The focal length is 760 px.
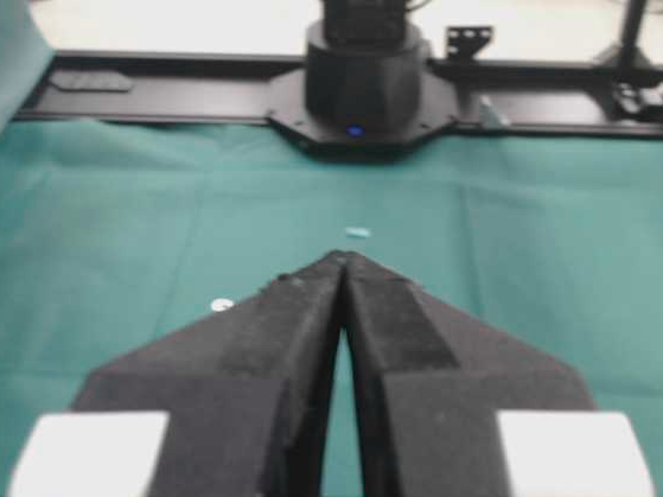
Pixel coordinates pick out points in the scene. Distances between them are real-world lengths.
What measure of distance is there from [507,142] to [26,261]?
45.0cm

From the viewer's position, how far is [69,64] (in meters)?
0.84

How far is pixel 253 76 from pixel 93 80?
0.17 meters

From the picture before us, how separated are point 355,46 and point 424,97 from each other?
0.12 meters

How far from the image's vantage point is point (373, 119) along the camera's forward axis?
704mm

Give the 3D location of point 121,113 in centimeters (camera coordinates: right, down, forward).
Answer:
(-21.4, -13.8, 76.9)

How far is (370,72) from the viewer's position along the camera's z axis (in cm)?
67.6

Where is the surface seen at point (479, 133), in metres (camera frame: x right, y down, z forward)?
(0.146, -0.113, 0.743)

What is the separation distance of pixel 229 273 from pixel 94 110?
0.946 feet

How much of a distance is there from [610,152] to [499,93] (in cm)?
13.9

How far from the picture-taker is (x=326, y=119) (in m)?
0.72

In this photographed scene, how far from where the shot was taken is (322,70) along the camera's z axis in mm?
690

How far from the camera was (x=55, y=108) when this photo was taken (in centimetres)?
77.5

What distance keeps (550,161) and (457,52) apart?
0.598 feet

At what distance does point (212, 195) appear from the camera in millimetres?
677

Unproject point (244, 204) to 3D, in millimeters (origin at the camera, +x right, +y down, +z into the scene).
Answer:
(-76, -39, 666)

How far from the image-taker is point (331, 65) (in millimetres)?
680

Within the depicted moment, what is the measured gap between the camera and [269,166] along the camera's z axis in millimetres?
709
